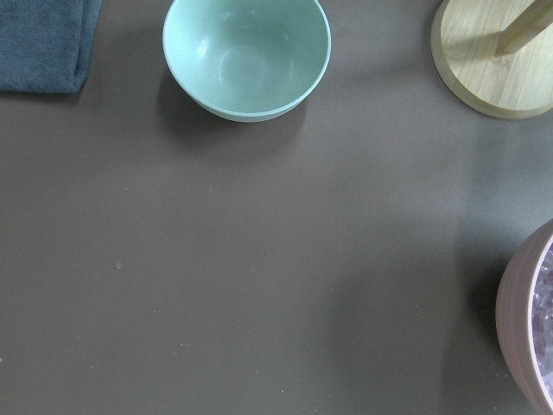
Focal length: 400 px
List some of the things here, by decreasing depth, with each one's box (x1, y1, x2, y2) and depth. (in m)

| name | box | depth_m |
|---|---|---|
| wooden paper towel holder | [431, 0, 553, 119] | 0.384 |
| mint green bowl | [162, 0, 331, 122] | 0.369 |
| blue cloth towel | [0, 0, 102, 93] | 0.357 |
| pink bowl | [496, 220, 553, 415] | 0.276 |

